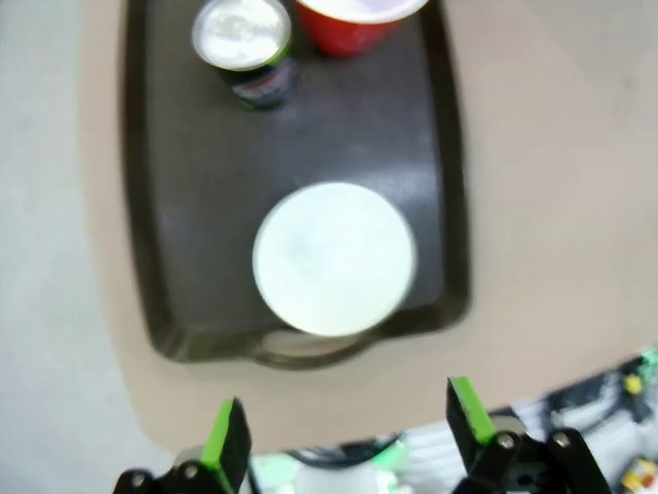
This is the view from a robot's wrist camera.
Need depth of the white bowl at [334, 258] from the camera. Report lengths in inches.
10.2 in
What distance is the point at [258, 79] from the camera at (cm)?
19.7 cm
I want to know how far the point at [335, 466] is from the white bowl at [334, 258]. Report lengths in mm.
388 mm
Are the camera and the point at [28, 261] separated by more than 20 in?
no
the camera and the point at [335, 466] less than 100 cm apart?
yes
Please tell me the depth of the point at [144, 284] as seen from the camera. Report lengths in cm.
31.1 cm
